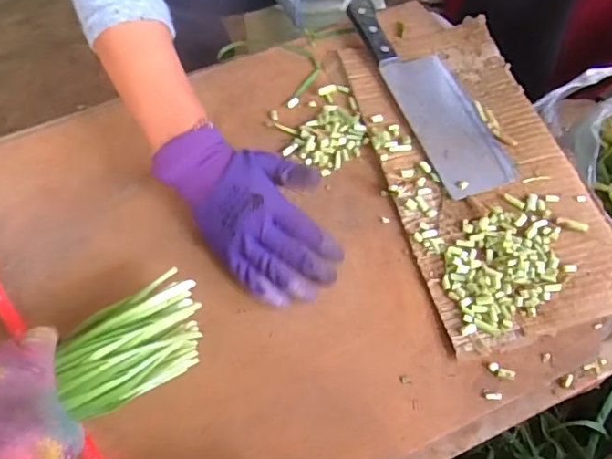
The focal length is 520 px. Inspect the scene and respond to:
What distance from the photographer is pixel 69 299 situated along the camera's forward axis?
1.496 ft

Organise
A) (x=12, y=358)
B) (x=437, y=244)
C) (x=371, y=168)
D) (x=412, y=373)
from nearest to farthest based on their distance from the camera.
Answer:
(x=12, y=358), (x=412, y=373), (x=437, y=244), (x=371, y=168)

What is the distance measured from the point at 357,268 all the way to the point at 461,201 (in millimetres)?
116

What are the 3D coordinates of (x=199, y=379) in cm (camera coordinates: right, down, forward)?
(-8.4, 11.9, 40.5)

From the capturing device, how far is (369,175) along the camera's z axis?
0.498m

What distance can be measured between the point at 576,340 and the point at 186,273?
1.090ft

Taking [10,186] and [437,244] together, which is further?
[10,186]

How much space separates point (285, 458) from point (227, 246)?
17.6 cm

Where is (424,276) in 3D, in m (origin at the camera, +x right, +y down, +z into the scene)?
(0.102, 0.040, 0.438)

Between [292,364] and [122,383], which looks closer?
[122,383]

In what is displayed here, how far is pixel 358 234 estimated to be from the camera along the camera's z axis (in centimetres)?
46.7

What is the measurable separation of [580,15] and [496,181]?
1.770 feet

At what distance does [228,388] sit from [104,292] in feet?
0.481

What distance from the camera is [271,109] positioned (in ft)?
1.793

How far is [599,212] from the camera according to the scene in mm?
459

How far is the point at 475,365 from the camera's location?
0.398m

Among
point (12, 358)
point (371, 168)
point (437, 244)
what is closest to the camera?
point (12, 358)

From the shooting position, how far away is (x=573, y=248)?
17.17 inches

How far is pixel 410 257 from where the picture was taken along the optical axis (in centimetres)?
44.9

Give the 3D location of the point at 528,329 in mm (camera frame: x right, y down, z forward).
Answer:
(180, 81, 408)

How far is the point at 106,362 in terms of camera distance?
35.4 cm

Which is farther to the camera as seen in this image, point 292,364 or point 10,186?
point 10,186

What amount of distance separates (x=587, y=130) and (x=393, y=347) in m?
0.328
